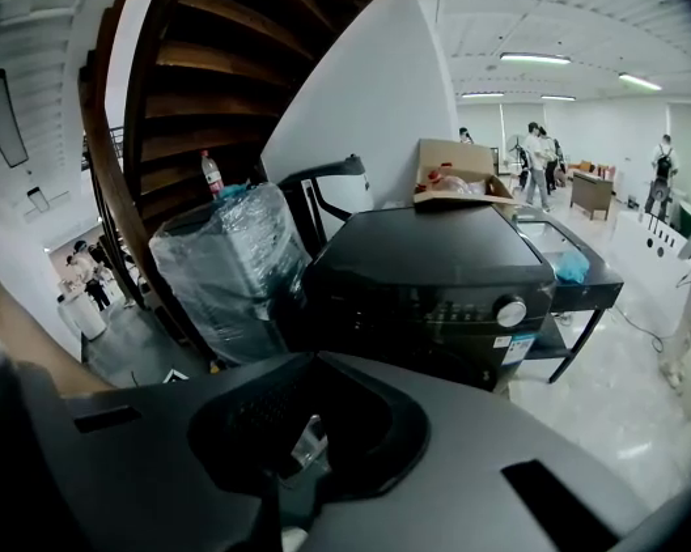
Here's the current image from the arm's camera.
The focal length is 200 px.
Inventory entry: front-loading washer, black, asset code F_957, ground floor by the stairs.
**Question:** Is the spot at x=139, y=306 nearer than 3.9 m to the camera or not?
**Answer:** Yes.

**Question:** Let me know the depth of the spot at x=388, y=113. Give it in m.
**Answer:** 1.217

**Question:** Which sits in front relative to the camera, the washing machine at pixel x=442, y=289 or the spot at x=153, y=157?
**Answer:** washing machine at pixel x=442, y=289

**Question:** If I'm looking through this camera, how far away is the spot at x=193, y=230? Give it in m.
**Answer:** 0.568

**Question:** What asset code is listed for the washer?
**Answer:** F_957

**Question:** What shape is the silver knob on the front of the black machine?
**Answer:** The knob is round.

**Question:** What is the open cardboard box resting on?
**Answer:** It is resting on top of the black appliance with the round knob, towards the back.

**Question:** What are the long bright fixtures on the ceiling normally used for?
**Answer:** They are normally used for lighting up the room.

